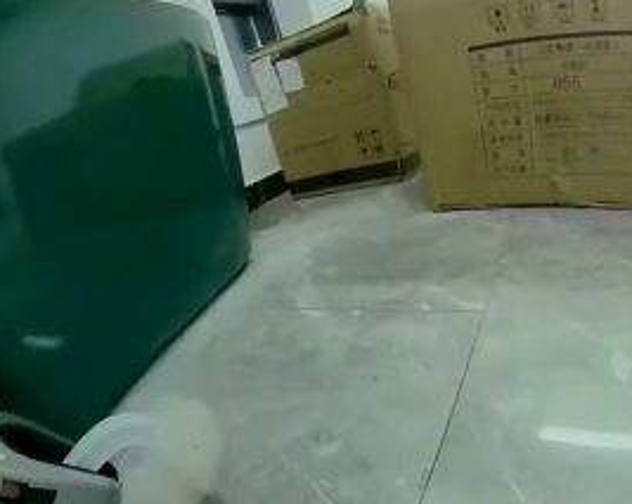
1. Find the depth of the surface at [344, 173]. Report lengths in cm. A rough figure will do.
about 122 cm
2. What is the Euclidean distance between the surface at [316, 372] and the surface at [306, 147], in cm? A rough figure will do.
about 100 cm
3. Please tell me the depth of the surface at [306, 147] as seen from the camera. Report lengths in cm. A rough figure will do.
about 125 cm
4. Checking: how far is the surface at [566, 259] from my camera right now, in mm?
about 424 mm
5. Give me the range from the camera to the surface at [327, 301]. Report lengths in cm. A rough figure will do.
about 52 cm
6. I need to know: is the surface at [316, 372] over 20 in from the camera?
no
